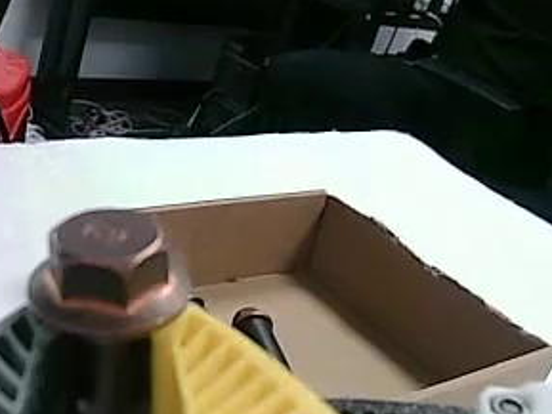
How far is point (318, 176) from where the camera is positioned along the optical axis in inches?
23.41

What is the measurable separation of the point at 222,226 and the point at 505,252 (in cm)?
25.2

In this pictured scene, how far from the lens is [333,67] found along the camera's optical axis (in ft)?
5.79

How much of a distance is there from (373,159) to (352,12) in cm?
129.7

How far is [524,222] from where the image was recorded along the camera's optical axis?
0.66 meters

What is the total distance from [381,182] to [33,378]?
1.764 ft

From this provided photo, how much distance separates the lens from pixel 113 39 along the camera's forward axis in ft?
6.86

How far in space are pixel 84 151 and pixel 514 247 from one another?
29.6cm

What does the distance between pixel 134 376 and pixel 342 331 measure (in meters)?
0.33

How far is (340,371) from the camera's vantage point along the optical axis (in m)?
0.40

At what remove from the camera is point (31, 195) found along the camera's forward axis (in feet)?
1.42

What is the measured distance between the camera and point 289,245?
45.4 cm

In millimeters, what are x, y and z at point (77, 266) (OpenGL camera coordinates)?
(-25, -8, -108)

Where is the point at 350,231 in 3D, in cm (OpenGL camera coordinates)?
(3.7, -1.2, -45.1)

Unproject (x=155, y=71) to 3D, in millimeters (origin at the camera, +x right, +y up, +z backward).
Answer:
(-309, 353, -2218)

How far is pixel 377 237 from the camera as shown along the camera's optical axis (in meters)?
0.44

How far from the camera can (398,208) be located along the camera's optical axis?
1.959 ft
